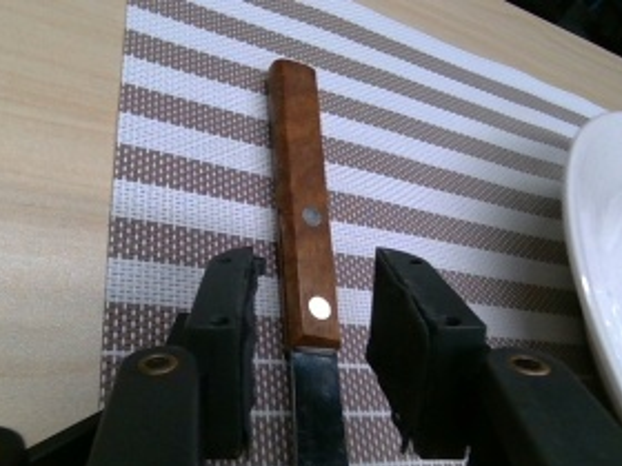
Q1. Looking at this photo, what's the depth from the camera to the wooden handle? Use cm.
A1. 12.1 centimetres

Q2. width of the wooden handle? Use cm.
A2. 1.4 centimetres

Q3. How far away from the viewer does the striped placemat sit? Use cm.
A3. 20.1 centimetres

